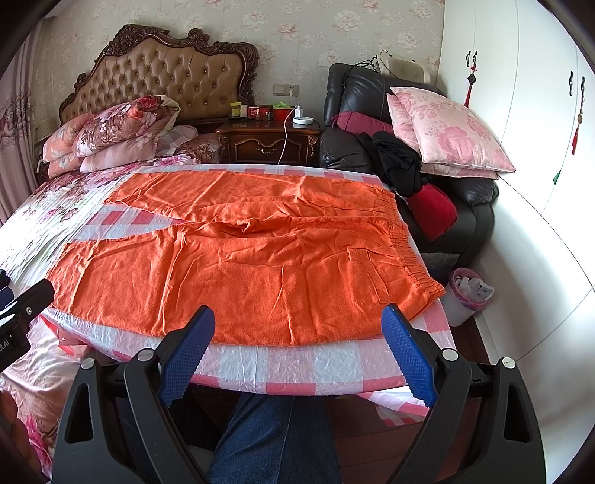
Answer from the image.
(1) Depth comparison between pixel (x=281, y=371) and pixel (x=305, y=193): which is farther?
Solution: The more distant is pixel (x=305, y=193).
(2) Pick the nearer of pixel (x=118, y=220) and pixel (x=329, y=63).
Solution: Pixel (x=118, y=220) is closer to the camera.
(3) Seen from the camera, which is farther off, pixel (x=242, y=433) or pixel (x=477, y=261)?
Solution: Pixel (x=477, y=261) is further away.
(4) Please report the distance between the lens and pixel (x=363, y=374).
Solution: I'd estimate 242 mm.
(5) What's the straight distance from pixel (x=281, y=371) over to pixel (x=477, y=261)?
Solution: They're about 1219 mm apart.
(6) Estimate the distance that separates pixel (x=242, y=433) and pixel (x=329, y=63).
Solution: Best guess: 1804 mm.
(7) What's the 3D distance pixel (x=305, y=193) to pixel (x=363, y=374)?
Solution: Approximately 378 mm.
